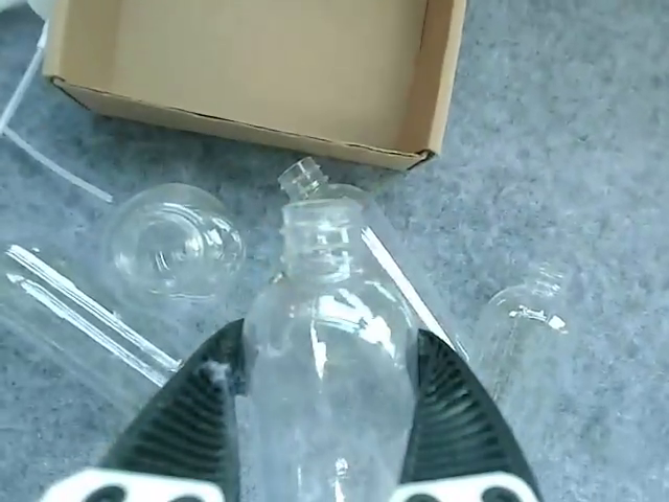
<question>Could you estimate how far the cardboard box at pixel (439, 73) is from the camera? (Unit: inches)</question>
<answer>7.6 in</answer>
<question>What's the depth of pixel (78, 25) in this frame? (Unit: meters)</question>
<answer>0.182 m</answer>
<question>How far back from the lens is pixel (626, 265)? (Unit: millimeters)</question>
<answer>243 mm</answer>
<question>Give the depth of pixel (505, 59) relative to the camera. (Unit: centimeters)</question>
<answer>23.8 cm</answer>
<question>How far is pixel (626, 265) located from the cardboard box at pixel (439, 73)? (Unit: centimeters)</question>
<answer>14.2 cm</answer>
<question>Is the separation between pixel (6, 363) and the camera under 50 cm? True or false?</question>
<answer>True</answer>
